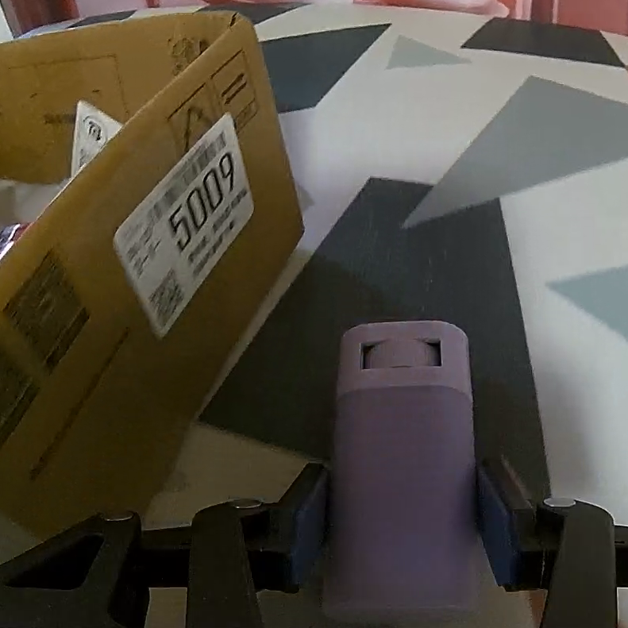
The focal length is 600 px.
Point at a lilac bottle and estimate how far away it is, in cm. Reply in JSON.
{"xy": [401, 484], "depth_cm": 12.6}
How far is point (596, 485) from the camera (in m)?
0.17
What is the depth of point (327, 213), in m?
0.27
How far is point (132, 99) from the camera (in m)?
0.20
